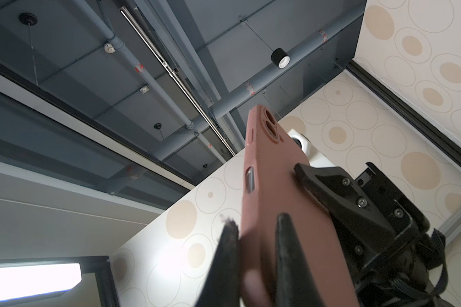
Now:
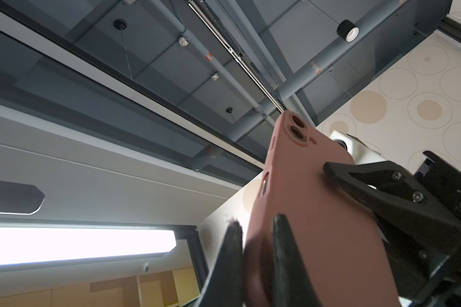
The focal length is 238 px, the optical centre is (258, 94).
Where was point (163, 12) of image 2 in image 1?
[89, 15]
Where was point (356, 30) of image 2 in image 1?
[287, 59]
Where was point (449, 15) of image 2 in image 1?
[354, 59]
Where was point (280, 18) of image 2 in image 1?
[218, 38]
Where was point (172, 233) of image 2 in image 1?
[77, 266]
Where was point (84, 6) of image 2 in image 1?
out of view
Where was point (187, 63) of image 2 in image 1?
[112, 72]
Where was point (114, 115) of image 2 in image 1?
[5, 126]
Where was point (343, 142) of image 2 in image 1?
moved
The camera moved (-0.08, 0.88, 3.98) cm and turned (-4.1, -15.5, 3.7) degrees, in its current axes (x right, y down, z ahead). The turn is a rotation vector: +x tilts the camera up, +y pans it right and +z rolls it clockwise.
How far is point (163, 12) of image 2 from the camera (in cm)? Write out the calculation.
In image 1: (89, 15)
Lens distortion: small, but non-square pixels can throw off triangulation
Depth ≈ 156.7 cm
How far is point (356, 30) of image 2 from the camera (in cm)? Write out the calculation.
In image 1: (287, 59)
Lens distortion: small, but non-square pixels can throw off triangulation
Depth ≈ 235.8 cm
